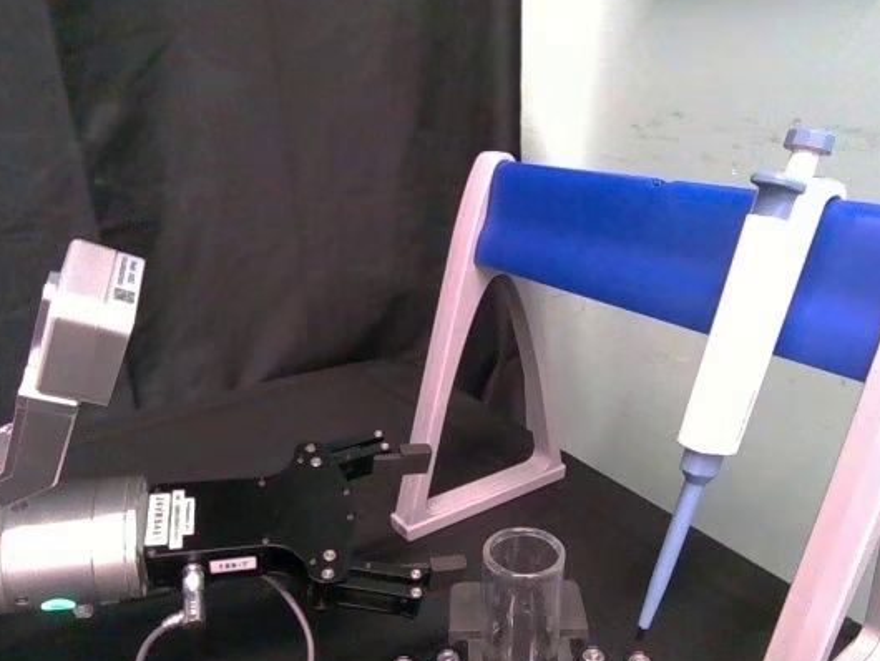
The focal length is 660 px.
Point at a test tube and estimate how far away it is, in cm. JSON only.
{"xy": [523, 560], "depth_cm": 14.4}
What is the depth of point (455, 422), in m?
0.674
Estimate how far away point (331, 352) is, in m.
0.791
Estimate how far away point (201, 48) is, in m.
0.600
